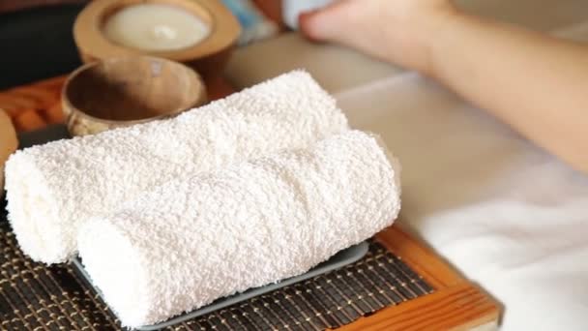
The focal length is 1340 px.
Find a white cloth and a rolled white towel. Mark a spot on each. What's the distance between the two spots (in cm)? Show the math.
White cloth: pixel (241, 226), depth ≈ 84.2 cm
Rolled white towel: pixel (157, 159), depth ≈ 89.3 cm
Difference across the image ≈ 7.2 cm
Depth difference = 89.3 - 84.2 = 5.1 cm
Distance = sqrt(difference across the image^2 + depth difference^2) = sqrt(7.2^2 + 5.1^2) = 8.8 cm
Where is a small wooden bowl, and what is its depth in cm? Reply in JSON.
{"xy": [128, 93], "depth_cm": 102.0}
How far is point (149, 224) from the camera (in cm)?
82.8
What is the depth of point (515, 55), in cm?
106.2
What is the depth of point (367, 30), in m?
1.19
